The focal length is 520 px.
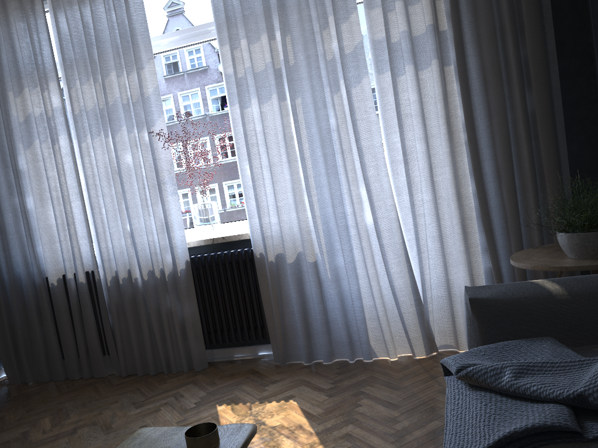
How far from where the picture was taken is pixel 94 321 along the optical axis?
352cm

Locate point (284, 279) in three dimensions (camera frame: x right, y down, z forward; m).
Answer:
(-0.09, 0.29, 3.18)

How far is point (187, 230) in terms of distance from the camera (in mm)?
3685

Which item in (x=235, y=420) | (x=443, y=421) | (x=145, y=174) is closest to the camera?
(x=443, y=421)

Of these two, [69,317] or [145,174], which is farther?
[69,317]

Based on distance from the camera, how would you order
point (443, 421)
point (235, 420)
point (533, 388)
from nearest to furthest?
point (533, 388) → point (443, 421) → point (235, 420)

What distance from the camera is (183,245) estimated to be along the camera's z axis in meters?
3.32

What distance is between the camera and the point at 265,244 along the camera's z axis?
313cm

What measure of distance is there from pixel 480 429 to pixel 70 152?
3.09m

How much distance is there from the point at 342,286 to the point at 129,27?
80.4 inches

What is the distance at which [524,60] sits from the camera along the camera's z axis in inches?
108

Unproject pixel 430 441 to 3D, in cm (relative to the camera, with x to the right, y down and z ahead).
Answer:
(52, 82, 203)

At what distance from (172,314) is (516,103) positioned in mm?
2374

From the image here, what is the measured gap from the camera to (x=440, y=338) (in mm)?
3004

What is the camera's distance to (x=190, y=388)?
10.1 feet

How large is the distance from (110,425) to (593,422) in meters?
2.33

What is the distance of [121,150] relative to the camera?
10.8ft

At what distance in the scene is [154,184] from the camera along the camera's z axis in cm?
328

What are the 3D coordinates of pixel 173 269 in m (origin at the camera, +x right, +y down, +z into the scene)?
(-0.81, 0.24, 3.36)

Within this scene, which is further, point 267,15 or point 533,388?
point 267,15

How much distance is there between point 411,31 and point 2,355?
3500mm

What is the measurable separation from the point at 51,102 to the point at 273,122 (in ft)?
5.05

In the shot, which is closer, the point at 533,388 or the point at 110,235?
the point at 533,388
